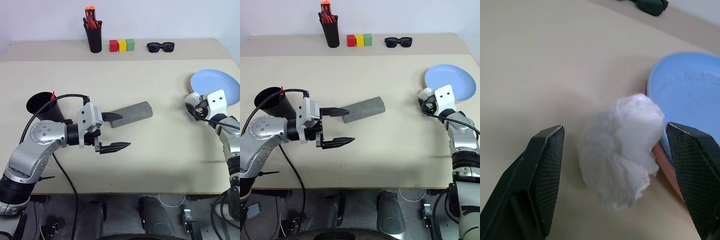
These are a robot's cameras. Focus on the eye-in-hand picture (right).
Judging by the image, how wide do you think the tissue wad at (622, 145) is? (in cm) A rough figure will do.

4 cm

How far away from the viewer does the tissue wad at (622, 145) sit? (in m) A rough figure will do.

0.09 m

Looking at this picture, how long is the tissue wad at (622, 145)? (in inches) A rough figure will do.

2 in

